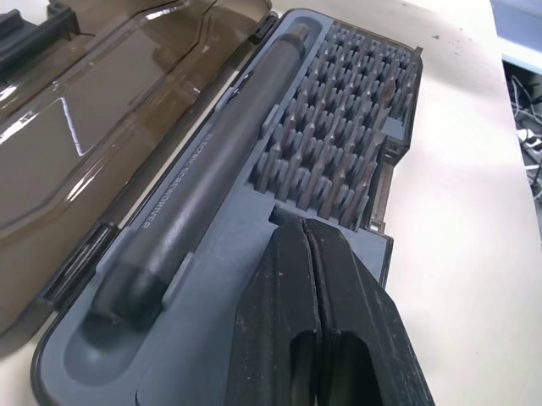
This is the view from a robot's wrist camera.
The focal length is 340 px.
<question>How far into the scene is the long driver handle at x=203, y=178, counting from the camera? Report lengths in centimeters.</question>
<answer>~10.7 centimeters</answer>
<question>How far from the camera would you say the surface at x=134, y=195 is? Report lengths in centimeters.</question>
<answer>~11.8 centimeters</answer>
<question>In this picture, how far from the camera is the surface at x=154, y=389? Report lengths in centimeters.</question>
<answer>~8.0 centimeters</answer>
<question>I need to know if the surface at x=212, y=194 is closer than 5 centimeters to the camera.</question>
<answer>no</answer>
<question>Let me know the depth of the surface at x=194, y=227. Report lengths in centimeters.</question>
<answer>~9.9 centimeters</answer>
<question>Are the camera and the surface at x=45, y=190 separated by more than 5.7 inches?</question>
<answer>no</answer>
